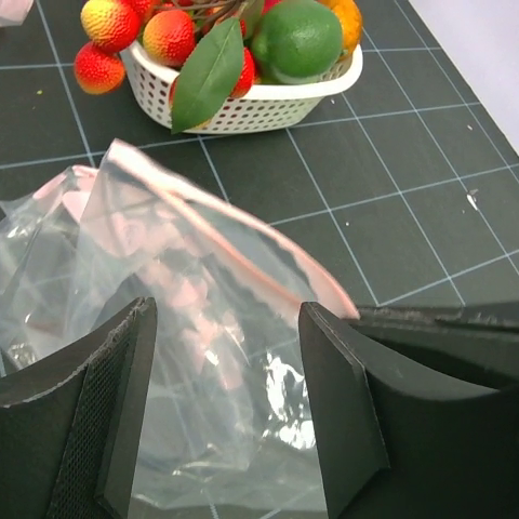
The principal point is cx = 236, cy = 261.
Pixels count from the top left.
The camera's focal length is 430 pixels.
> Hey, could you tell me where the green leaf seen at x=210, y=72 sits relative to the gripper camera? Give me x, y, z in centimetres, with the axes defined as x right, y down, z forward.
(-1.9, -13.2, 29.5)
